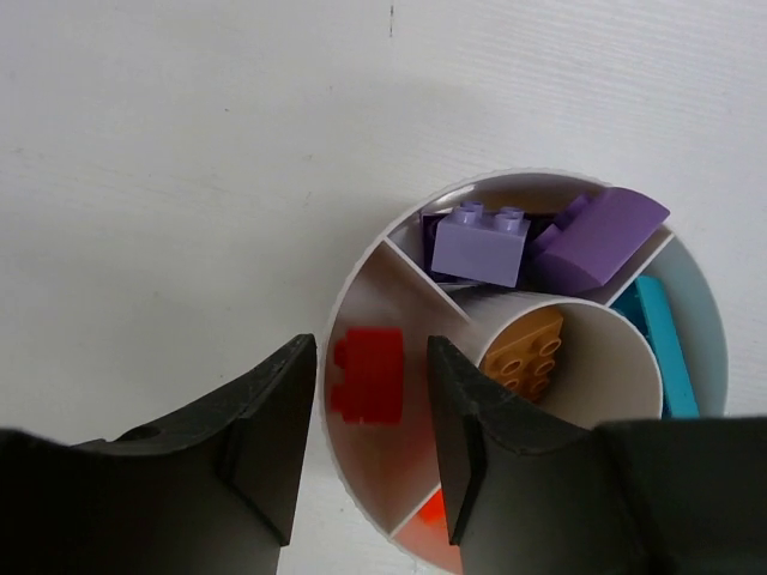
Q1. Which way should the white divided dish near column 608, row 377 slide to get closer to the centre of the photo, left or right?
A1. left

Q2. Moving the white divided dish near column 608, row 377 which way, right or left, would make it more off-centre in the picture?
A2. right

